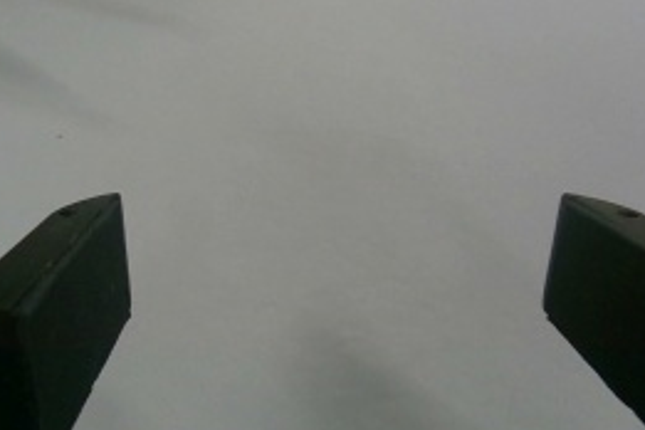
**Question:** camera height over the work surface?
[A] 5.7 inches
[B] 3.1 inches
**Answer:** [A]

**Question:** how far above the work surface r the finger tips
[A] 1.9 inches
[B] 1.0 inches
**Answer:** [A]

